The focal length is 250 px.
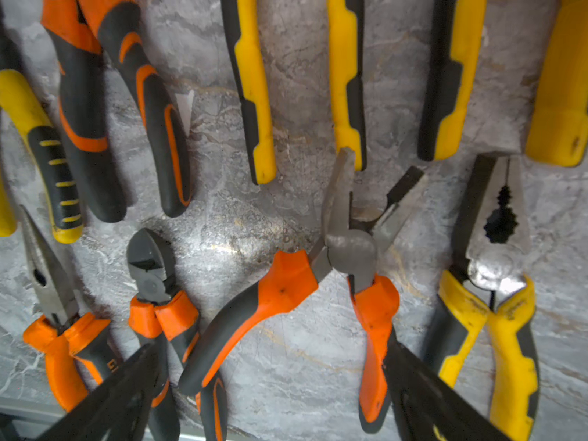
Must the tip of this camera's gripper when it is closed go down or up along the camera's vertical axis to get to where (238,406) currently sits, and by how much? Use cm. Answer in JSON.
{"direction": "down", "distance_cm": 7.8}

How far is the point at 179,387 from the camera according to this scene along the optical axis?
0.138 metres

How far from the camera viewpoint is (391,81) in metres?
0.106

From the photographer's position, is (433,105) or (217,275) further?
(217,275)

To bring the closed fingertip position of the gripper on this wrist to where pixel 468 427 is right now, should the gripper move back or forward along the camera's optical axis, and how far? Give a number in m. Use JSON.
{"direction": "back", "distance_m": 0.029}

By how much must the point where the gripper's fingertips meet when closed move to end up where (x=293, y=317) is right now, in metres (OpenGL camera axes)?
(0.006, -0.005, -0.054)

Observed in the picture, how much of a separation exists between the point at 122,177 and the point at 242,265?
82mm

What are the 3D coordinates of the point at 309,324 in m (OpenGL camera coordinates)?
(0.008, -0.058, -0.150)

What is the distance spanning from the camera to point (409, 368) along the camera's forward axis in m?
0.081

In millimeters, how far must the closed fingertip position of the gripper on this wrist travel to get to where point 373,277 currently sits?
51

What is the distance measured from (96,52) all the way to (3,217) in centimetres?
11.5

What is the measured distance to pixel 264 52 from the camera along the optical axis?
0.106 m

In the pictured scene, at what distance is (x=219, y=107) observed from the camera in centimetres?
11.5

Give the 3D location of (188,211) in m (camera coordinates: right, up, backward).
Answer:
(-0.060, 0.005, -0.134)

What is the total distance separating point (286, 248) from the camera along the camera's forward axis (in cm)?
13.5

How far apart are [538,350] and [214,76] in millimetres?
211

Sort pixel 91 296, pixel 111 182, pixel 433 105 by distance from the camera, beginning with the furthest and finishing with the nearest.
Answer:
pixel 91 296
pixel 111 182
pixel 433 105

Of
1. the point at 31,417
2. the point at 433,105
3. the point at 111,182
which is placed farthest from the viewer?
the point at 31,417

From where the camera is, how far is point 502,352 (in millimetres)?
128

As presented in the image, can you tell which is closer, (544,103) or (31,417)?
(544,103)

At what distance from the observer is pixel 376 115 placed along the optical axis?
0.111m

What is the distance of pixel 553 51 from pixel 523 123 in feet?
0.078

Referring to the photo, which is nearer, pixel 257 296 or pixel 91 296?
pixel 257 296

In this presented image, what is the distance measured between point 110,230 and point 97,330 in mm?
64

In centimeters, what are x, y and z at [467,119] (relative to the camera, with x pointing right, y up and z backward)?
(7.2, 4.0, -10.9)

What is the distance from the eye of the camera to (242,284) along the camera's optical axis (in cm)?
14.6

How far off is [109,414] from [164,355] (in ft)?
0.323
